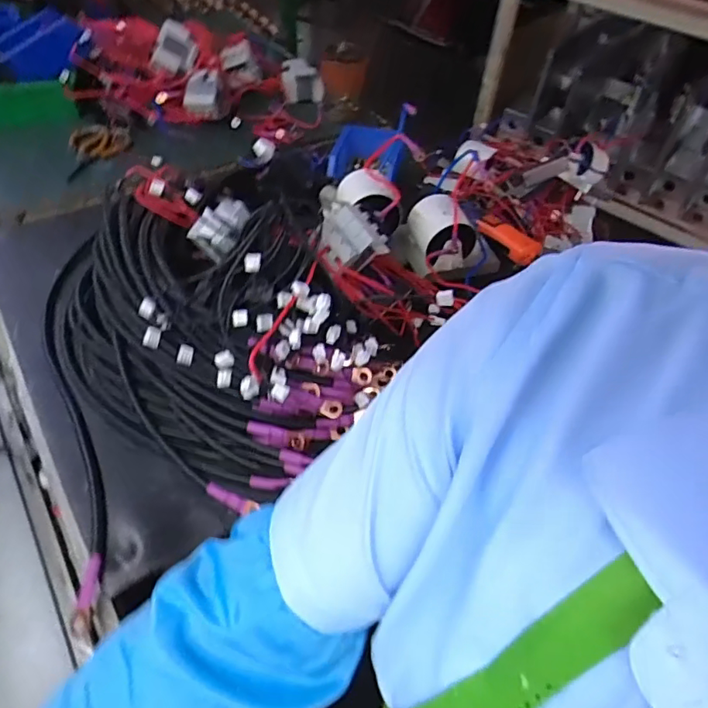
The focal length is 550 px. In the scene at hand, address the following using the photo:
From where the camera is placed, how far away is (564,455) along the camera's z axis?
203 mm

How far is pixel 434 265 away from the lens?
0.768 meters

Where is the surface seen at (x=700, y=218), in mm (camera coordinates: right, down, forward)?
(961, -375, 1536)

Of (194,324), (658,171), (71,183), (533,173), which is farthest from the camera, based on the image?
(658,171)

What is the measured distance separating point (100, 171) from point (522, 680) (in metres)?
0.980

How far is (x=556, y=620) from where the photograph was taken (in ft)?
0.675

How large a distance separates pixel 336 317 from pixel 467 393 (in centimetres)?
44.6

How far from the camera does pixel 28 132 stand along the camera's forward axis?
1045mm

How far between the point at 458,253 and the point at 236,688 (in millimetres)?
605

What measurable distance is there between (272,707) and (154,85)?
1083 mm

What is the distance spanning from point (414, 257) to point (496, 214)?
0.324m

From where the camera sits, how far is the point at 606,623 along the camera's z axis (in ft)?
0.635

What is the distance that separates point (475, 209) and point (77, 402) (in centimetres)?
84.7

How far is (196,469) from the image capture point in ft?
1.875

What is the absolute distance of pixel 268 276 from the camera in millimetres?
673

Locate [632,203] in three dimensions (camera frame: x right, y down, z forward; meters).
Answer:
(0.802, -0.434, 1.596)

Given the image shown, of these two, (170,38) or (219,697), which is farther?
(170,38)

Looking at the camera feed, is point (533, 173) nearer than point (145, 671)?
No

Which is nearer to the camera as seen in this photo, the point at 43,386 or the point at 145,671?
the point at 145,671

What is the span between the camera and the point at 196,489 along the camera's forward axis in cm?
55.4

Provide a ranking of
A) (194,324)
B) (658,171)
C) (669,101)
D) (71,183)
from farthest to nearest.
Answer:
(658,171) → (669,101) → (71,183) → (194,324)

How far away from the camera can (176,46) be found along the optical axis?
1.037m

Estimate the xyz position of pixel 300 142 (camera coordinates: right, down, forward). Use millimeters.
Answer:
(-102, -401, 1048)
